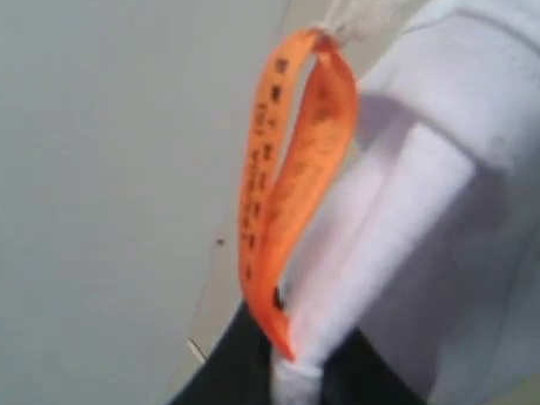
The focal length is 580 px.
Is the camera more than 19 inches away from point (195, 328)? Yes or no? Yes.
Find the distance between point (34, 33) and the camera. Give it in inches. Around 16.5 inches.
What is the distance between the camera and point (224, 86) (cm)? Around 50.6 centimeters.
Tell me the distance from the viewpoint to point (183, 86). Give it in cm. Around 48.8 centimeters.
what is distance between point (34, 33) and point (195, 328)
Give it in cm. Around 33.7 centimeters.
